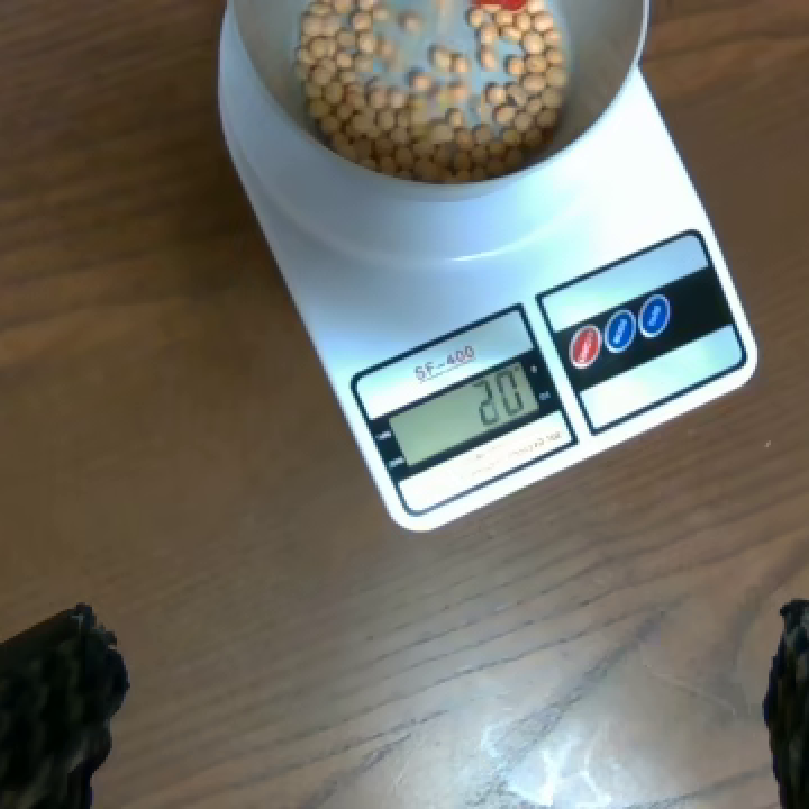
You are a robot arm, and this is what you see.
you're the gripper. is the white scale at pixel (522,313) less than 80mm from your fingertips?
no
